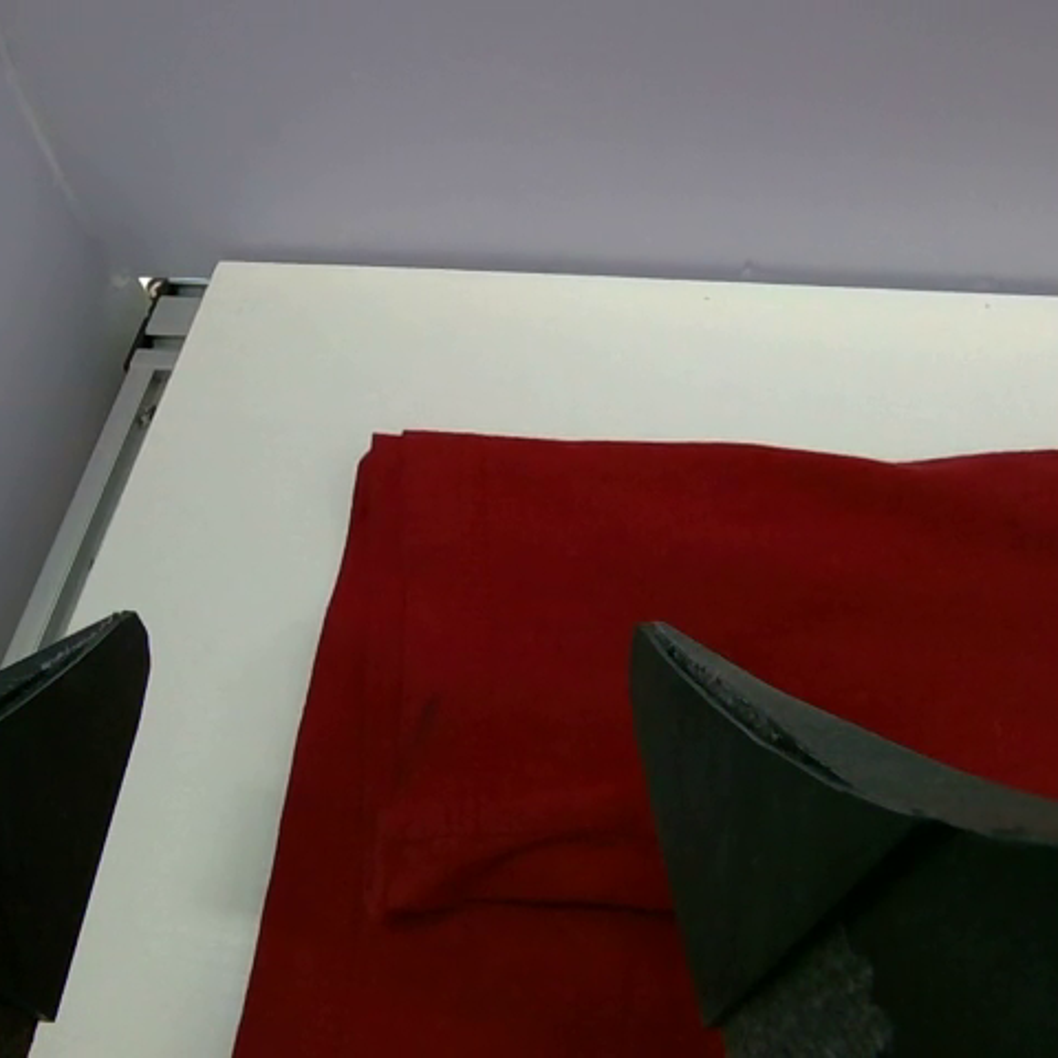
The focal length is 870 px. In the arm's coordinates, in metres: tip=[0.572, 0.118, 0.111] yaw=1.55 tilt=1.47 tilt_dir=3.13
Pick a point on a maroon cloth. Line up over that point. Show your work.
Maroon cloth: pixel (468, 891)
Going straight down, the gripper lands at: (433, 786)
Gap right in the picture ~ 0.009 m
Gap up in the picture ~ -0.025 m
Picture right, in the arm's axes = (cos(yaw), sin(yaw)) = (cos(1.55), sin(1.55)) = (0.021, 1.000)
Picture up, in the arm's axes = (-sin(yaw), cos(yaw)) = (-1.000, 0.021)
Move = gap right * picture right + gap up * picture up = 0.009 * (0.021, 1.000) + (-0.025) * (-1.000, 0.021) = (0.025, 0.008) m
Goal = tip + move = (0.572, 0.118) + (0.025, 0.008) = (0.597, 0.126) m
Length of the move = sqrt(0.025**2 + 0.008**2) = 0.026 m
Lined up before the move (within 0.02 m)? 0.026 >= 0.02, so no
